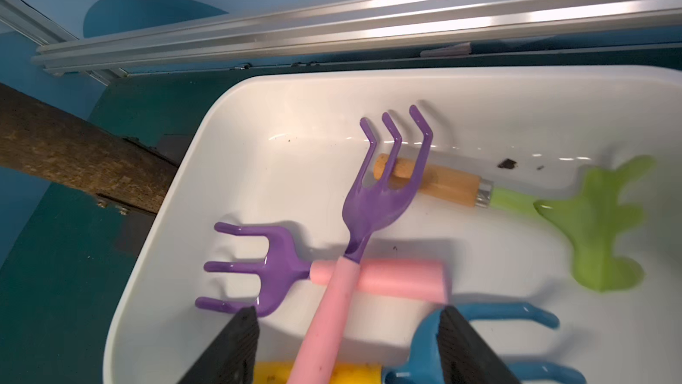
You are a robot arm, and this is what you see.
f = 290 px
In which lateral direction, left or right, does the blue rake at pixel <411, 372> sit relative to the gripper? Right.
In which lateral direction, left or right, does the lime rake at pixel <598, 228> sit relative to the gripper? Right.
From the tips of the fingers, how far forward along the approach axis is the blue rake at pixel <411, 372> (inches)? 2.0 in.
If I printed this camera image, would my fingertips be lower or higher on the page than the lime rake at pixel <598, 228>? Lower.
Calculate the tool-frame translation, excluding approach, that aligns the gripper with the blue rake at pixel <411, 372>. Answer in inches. 1.8 in right, 4.1 in down.
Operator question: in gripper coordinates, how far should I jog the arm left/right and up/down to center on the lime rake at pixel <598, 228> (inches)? 6.5 in right, 1.0 in down.
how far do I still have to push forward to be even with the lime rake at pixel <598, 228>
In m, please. 0.089 m.
